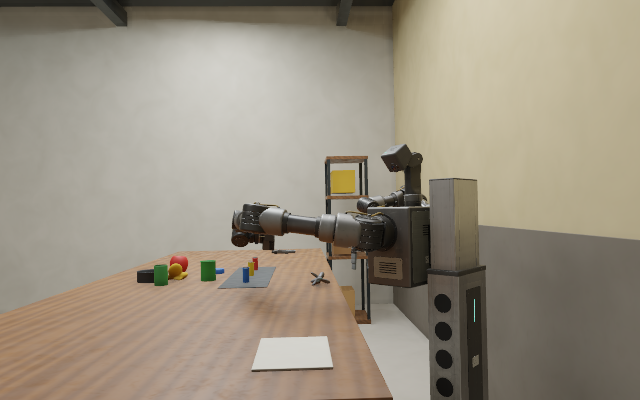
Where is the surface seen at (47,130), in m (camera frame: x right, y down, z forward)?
(-3.070, -0.783, 5.289)

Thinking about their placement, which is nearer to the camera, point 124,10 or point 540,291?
point 540,291

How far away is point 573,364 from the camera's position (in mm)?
1810

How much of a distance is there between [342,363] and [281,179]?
14.738 feet

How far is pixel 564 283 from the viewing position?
6.110 feet

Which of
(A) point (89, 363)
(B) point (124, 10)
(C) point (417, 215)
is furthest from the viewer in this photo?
(B) point (124, 10)

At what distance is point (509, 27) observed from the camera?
2441 millimetres

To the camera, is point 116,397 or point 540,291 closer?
point 116,397

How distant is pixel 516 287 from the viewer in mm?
2282

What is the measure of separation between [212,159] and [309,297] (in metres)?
3.963

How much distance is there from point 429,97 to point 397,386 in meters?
2.325

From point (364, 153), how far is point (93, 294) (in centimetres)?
398.1

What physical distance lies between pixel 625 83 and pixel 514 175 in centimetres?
87.5

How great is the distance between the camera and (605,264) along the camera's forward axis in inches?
63.31

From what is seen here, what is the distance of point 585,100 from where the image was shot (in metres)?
1.803

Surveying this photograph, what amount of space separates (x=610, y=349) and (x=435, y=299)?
629mm

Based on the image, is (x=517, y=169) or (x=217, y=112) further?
(x=217, y=112)

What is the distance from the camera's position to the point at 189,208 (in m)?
5.336

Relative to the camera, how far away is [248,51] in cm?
539.3

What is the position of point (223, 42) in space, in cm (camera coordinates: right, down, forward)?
(-110.7, -180.6, 538.4)

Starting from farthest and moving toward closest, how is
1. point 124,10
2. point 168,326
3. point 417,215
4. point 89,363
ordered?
point 124,10 > point 417,215 > point 168,326 > point 89,363

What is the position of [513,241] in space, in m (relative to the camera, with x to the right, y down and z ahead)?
(0.950, 0.204, 2.305)

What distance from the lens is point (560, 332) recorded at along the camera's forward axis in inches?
74.71
